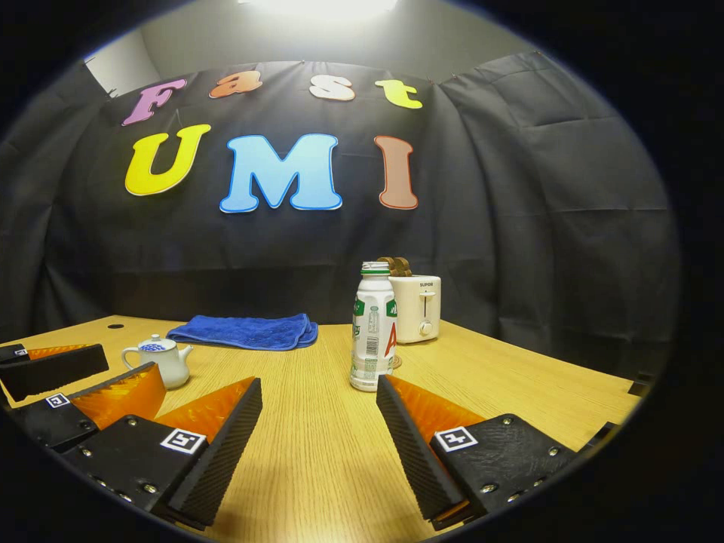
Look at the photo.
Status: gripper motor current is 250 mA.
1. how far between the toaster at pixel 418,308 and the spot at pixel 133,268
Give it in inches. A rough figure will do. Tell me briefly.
roughly 33 in
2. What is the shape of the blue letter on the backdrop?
A capital letter M
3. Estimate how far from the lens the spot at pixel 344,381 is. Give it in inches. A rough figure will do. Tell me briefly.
I'd say 13 in.
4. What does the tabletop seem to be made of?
It seems to be made of light-coloured wood or a wood-look laminate.
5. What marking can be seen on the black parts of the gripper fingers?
They carry square black-and-white coded markers.
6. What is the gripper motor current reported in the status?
250 mA
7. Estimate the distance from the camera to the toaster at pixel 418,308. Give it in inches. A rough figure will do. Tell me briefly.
Roughly 20 in from the viewpoint.
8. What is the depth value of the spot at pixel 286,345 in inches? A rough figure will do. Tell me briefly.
The spot at pixel 286,345 sits about 18 in away.
